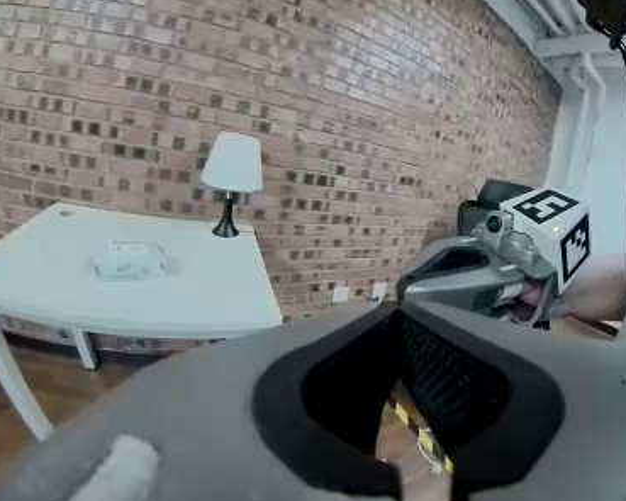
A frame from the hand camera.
- Tell me the depth offset from pixel (x=201, y=14) to pixel (x=406, y=109). Report lengths in cm.
- 39.1 centimetres.
- Tell me the depth offset from pixel (x=195, y=22) to pixel (x=331, y=191). Report lengths in cm.
- 45.8 centimetres.
- Tell me the depth offset from the white lamp near (x=231, y=168) to pixel (x=604, y=235). Report lengths in cm.
- 41.6 centimetres.
- Tell me the depth offset from pixel (x=180, y=138) to pixel (x=458, y=167). Report lengths in cm.
- 46.7 centimetres.
- Please determine how far apart the white lamp near (x=231, y=168) and pixel (x=604, y=235) are. Report lengths in cm.
- 261.9 centimetres.
